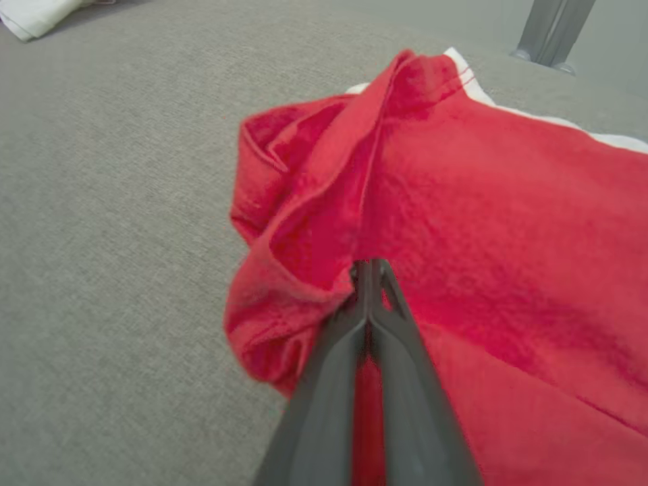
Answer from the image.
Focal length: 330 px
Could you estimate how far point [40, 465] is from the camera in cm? 12.8 cm.
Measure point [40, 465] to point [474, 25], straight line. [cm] 67.0 cm.
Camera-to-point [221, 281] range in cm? 15.3 cm.
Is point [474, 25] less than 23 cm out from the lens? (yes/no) No.
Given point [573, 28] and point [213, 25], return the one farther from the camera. Point [573, 28].
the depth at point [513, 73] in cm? 23.4 cm.
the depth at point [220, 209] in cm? 17.4 cm.
